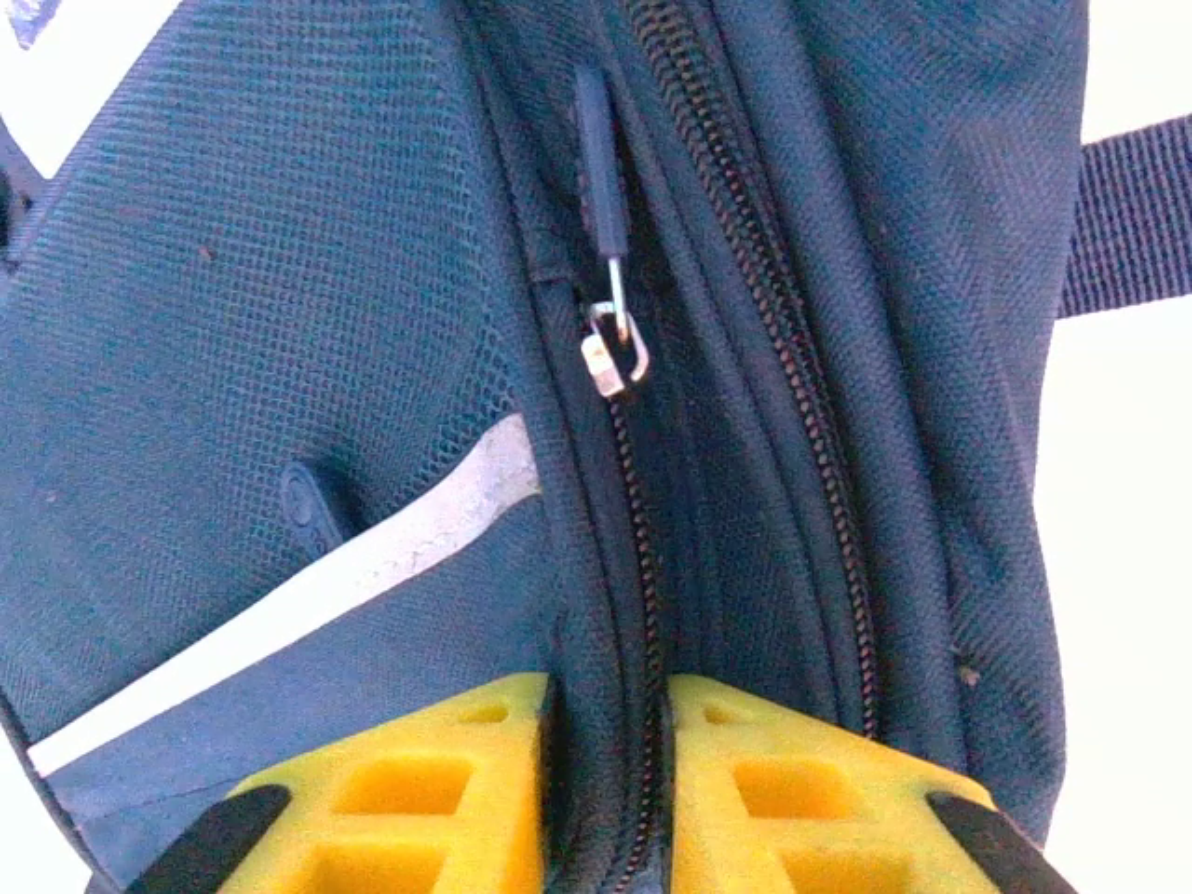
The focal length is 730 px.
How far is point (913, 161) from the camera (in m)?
0.083
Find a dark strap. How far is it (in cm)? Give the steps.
Location: (1131, 241)
Endpoints: (1125, 135), (1125, 306)
Apparent size = 306 - 135 = 171 px
Real size ≈ 2.3 cm
Distance from the camera = focal length × real size / apparent size = 730 × 2.3 / 171 = 9.8 cm
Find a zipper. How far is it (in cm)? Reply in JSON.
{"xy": [680, 66], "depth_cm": 8.3}
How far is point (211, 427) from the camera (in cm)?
12.9
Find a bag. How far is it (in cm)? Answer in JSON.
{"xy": [311, 252], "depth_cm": 10.8}
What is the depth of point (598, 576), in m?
0.083
